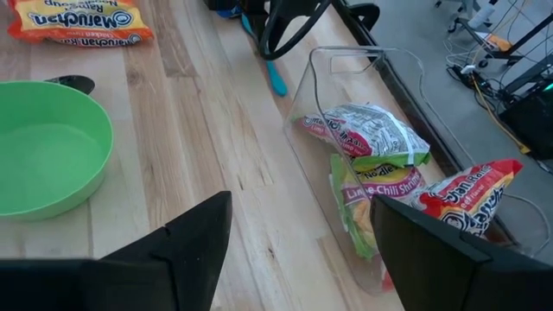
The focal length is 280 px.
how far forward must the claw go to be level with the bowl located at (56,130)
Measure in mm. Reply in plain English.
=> The forward distance from the fingertips along the gripper's axis to the bowl located at (56,130) is 159 mm.
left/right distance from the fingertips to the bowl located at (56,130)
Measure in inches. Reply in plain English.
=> To line the gripper up with the bowl located at (56,130), it needs to move 8.6 in left.
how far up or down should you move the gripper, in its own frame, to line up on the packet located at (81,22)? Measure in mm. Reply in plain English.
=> In the end effector's frame, the vertical correction needed to align with the packet located at (81,22) is 87 mm up.
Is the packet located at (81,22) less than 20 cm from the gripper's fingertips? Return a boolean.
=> false
